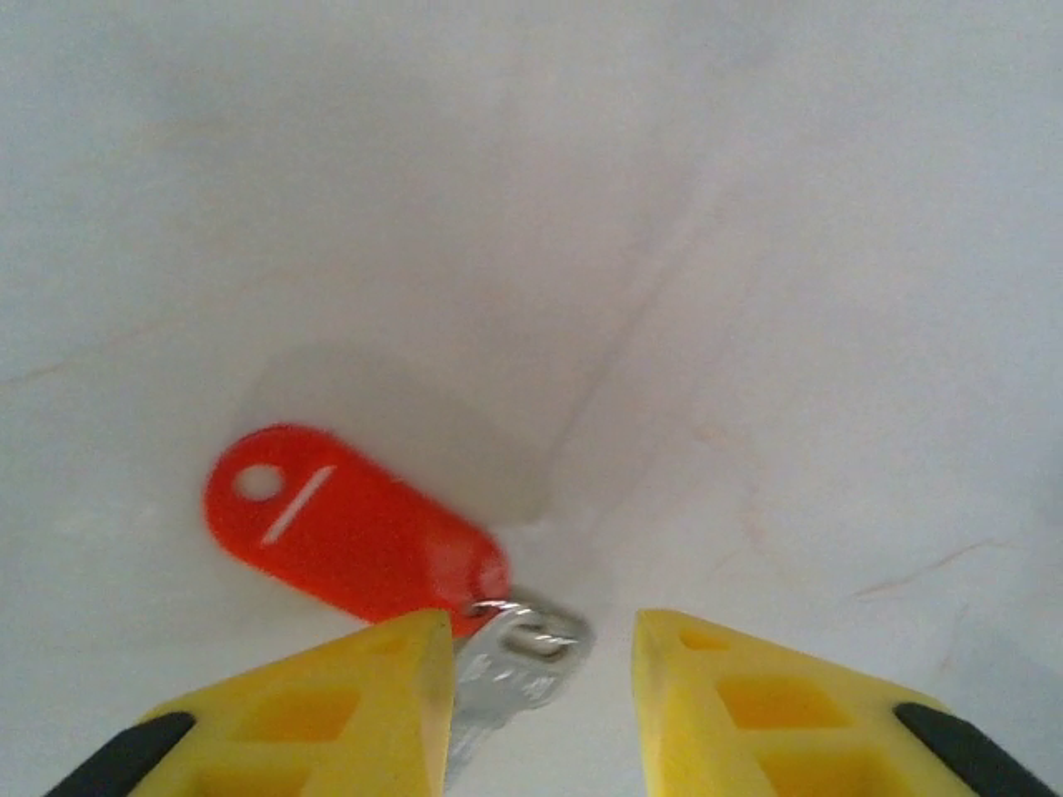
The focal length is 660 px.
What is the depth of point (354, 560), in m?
0.097
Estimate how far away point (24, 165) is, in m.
0.068
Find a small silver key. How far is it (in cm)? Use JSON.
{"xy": [515, 664], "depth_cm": 11.6}
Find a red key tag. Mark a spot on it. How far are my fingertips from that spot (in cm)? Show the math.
Where the fingertips would meet: pixel (543, 640), depth ~ 9.4 cm
Red key tag: pixel (296, 505), depth ~ 9.1 cm
Ahead = object depth - fingertip depth = 9.1 - 9.4 = -0.3 cm
Right of the fingertips ~ -3.5 cm
Down from the fingertips ~ -2.0 cm
Total distance = sqrt(ahead**2 + right**2 + down**2) = sqrt((-0.3)**2 + (-3.5)**2 + (-2.0)**2) = 4.0 cm
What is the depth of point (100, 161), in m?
0.070
